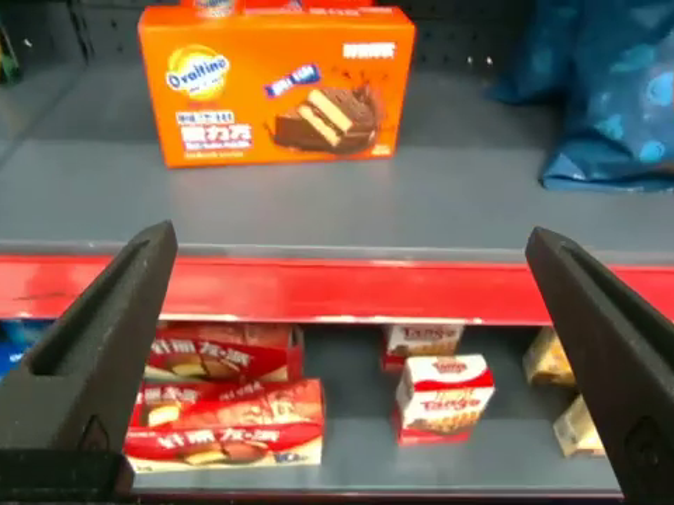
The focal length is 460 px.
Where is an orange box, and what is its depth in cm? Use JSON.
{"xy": [275, 84], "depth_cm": 32.3}
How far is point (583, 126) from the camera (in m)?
0.341
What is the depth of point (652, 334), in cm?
8.6
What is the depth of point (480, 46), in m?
0.501
